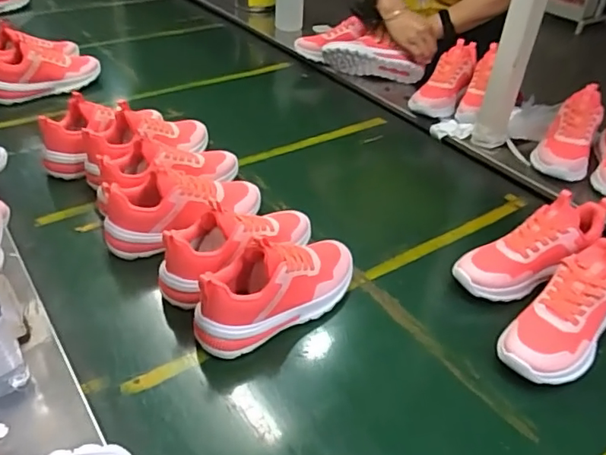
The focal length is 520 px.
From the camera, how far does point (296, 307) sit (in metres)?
0.641

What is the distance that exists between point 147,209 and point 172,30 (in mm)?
911

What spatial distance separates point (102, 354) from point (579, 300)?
0.560m

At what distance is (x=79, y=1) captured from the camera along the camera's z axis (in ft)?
5.174

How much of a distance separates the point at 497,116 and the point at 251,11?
34.14 inches

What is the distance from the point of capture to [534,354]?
1.944 feet

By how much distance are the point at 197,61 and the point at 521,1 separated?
86.5cm

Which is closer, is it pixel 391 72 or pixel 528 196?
pixel 528 196

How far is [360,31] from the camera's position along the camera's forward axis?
3.864 ft

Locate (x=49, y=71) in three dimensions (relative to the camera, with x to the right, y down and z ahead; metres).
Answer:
(-0.524, -0.321, 1.072)

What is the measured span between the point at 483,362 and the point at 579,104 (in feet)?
1.744

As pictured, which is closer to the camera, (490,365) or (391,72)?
(490,365)

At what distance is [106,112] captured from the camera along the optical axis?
2.846ft

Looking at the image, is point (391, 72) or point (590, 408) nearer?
point (590, 408)

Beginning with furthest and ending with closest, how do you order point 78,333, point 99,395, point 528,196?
point 528,196, point 78,333, point 99,395

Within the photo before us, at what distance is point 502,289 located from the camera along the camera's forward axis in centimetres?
68.8

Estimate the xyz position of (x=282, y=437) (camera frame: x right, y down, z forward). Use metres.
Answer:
(-0.022, 0.221, 0.551)

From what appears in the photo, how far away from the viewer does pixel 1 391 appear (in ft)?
1.710

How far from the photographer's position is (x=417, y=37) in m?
1.067

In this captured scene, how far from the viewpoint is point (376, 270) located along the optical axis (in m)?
0.750

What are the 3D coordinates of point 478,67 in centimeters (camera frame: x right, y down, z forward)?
(34.9, -31.8, 104.3)

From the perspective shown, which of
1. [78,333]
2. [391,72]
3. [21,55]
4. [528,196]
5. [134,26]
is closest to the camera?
[78,333]

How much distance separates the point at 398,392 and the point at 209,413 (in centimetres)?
21.0
